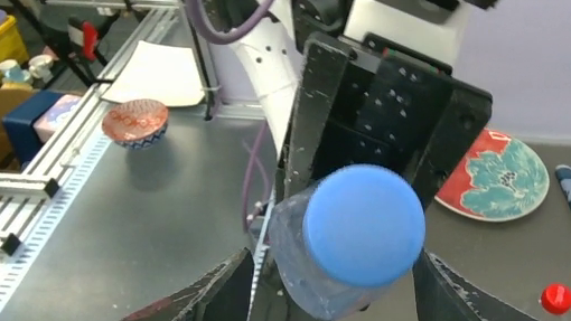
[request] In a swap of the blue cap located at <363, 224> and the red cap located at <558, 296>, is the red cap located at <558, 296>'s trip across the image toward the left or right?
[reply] left
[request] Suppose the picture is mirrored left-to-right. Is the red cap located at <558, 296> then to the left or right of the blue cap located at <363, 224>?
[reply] left
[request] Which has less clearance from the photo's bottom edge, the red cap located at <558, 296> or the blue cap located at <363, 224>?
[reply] the red cap
